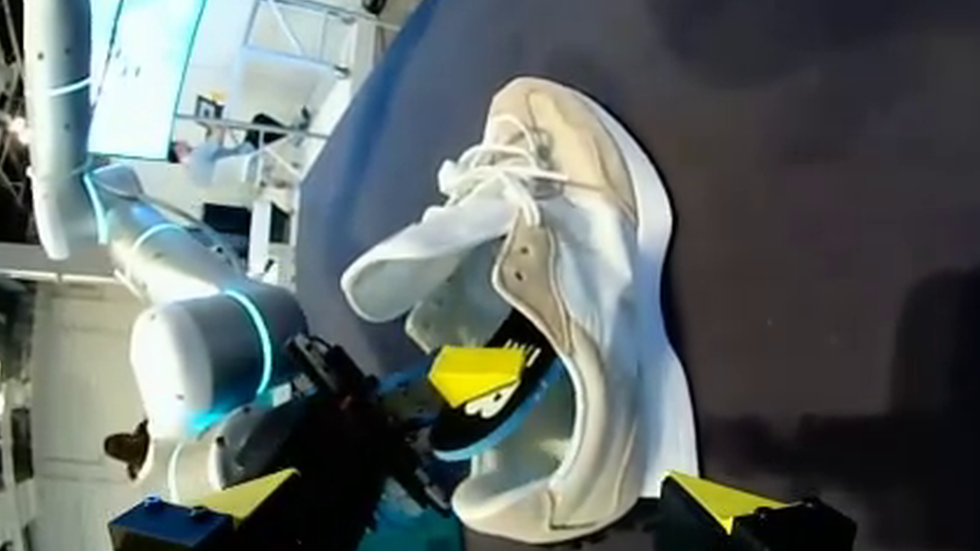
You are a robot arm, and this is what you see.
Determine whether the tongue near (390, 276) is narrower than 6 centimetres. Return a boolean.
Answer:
true
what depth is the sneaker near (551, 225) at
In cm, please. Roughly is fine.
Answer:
~23 centimetres
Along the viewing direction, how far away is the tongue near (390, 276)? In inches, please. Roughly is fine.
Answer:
~9 inches
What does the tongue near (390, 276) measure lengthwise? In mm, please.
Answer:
~87 millimetres
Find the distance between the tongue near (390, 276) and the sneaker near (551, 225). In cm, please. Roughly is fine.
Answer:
~8 centimetres
